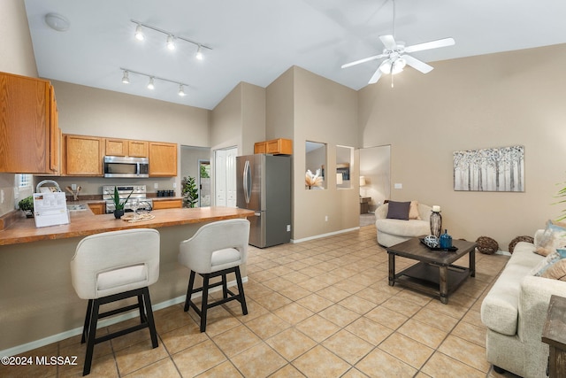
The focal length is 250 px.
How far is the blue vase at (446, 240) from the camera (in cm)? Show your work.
Edges: (445, 229), (446, 249)
Physical size: about 24.8 cm
Size in the image = sqrt((446 - 445)^2 + (249 - 229)^2) = 20 px
Distance = focal length * physical size / size in the image = 250 * 24.8 / 20 = 310.0 cm
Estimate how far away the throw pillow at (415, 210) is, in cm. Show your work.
Edges: (414, 200), (414, 219)
Physical size: about 38.1 cm
Size in the image = 219 - 200 = 19 px
Distance = focal length * physical size / size in the image = 250 * 38.1 / 19 = 501.3 cm
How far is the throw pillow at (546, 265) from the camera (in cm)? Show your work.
Edges: (533, 275), (559, 253)
Physical size: about 26.2 cm
Size in the image = sqrt((559 - 533)^2 + (275 - 253)^2) = 34 px
Distance = focal length * physical size / size in the image = 250 * 26.2 / 34 = 192.6 cm
